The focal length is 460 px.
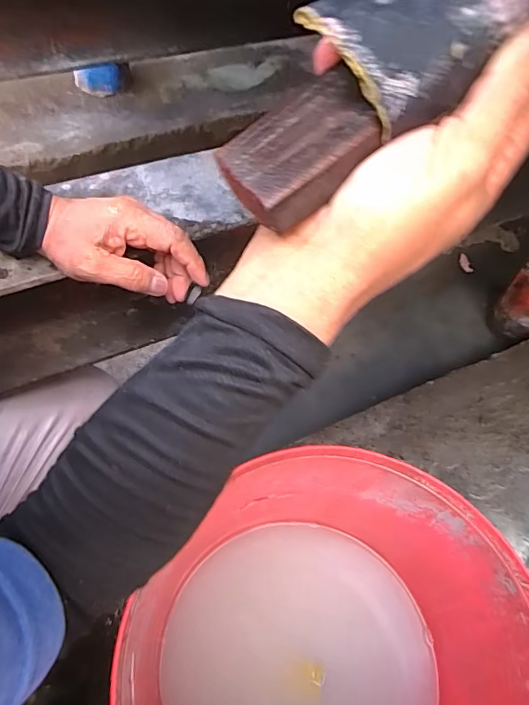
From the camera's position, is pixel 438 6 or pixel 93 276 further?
pixel 93 276

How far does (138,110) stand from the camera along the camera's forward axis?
4.733 feet

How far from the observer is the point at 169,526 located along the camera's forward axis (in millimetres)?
218

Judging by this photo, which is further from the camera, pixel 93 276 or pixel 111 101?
pixel 111 101

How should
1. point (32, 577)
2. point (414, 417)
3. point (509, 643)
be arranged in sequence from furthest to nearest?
point (414, 417), point (509, 643), point (32, 577)

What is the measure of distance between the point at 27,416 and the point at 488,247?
1253mm

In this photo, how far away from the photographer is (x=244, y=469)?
0.361m

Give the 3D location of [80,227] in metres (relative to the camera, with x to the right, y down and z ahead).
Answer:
(-0.143, -0.093, 0.368)

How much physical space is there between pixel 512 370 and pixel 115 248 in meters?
0.835

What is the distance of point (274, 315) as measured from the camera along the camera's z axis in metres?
0.198

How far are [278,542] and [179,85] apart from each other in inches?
56.57

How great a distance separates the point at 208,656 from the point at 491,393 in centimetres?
70.4

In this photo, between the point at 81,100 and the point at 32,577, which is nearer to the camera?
the point at 32,577

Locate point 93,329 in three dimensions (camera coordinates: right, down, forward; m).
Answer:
(-0.191, -0.022, 0.517)

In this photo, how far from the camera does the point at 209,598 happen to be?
53.4 cm

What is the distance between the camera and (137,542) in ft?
0.708

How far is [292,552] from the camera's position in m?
0.619

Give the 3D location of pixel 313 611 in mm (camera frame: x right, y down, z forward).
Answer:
(61, 324, 536)

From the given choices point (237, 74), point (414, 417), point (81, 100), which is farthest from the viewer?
point (237, 74)

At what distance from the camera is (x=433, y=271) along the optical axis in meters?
1.229

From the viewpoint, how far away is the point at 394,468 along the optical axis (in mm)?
379

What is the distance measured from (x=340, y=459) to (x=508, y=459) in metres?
0.559

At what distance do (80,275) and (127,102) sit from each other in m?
1.320
